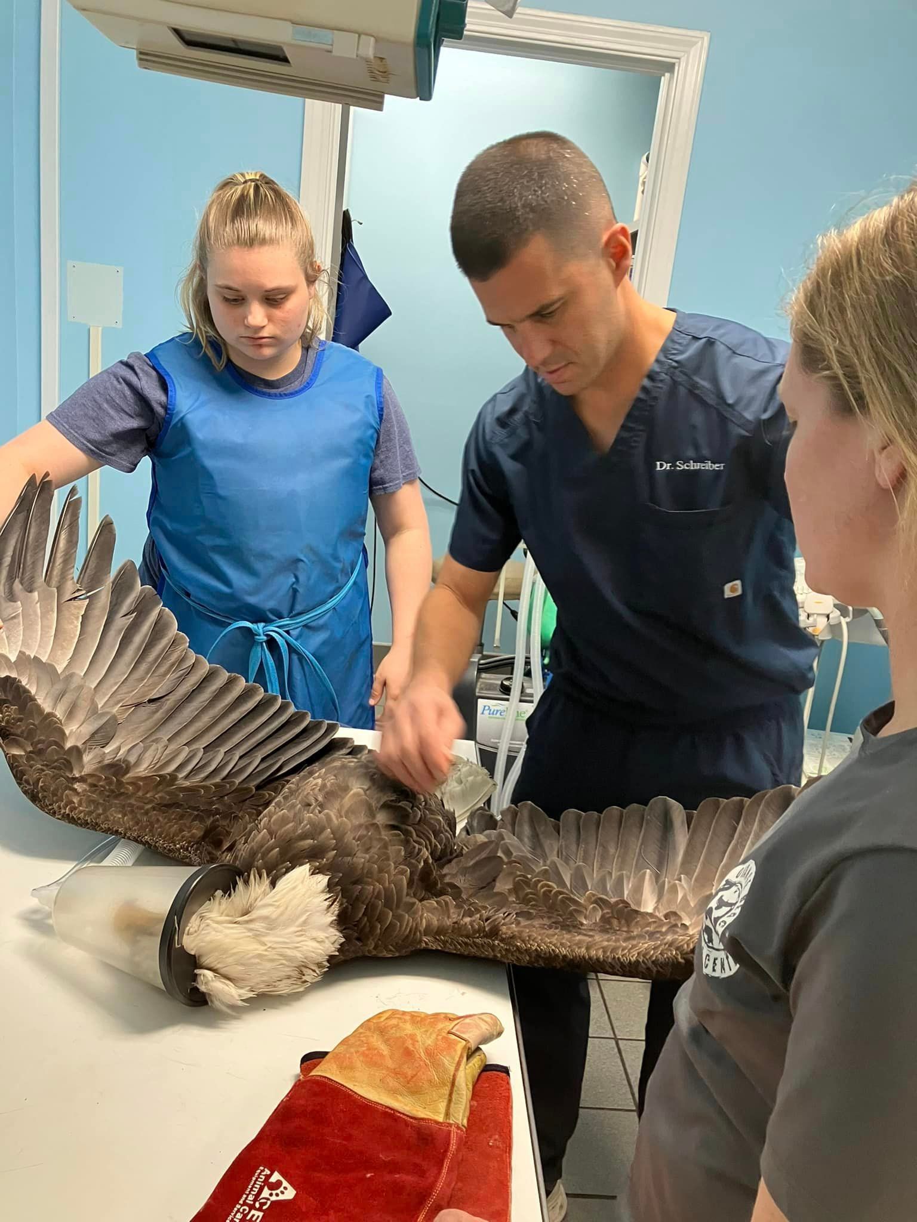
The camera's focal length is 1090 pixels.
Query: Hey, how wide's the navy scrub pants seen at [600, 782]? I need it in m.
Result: Approx. 0.409 metres
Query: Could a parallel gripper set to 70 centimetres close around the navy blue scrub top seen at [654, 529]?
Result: Yes
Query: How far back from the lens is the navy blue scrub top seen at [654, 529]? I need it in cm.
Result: Approx. 145.2 centimetres
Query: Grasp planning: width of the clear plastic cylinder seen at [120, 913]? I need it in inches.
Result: Approx. 4.7 inches
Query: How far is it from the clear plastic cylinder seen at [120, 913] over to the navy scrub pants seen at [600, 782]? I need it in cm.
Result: Approx. 69.2 centimetres
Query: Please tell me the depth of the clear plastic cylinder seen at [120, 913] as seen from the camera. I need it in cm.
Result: Approx. 122.7 centimetres
